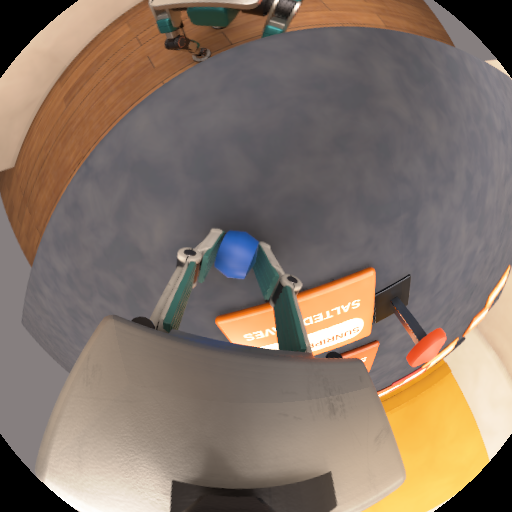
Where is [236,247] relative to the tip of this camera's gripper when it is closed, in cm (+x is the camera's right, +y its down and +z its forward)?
(0.0, -0.5, -2.5)

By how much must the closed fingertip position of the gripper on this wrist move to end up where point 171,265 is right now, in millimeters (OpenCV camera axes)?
(-79, 12, 25)

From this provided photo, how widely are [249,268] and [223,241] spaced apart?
0.101 ft

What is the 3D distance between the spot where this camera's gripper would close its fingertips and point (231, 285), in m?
0.053

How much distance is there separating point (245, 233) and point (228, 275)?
3.8 centimetres

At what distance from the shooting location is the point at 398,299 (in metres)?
0.216

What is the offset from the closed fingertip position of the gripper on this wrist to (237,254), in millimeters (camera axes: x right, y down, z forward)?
(1, 0, -25)

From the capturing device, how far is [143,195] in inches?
6.24

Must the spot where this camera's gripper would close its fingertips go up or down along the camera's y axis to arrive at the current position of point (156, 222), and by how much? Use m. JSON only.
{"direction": "up", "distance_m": 0.033}

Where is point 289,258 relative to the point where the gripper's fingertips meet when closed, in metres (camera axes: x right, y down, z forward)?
(0.051, 0.004, 0.023)

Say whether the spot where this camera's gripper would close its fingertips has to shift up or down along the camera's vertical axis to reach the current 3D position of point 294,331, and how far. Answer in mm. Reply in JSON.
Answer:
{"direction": "down", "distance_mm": 41}

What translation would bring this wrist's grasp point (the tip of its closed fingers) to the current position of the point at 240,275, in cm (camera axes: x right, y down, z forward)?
(0.3, 1.7, -1.6)

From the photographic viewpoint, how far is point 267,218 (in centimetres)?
17.4

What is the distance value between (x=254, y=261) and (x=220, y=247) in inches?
1.27

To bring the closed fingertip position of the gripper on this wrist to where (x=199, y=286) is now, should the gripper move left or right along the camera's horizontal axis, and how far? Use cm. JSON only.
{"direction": "left", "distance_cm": 5.0}

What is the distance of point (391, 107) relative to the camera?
114mm

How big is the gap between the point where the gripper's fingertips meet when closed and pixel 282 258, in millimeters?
49

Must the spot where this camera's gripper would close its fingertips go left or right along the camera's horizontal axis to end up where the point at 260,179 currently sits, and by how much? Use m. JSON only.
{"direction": "right", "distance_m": 0.020}

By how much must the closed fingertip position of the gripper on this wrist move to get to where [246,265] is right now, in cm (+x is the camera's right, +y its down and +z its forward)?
(0.8, 0.9, -2.2)

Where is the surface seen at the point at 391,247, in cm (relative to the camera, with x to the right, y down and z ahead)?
(16.8, -1.1, 19.0)
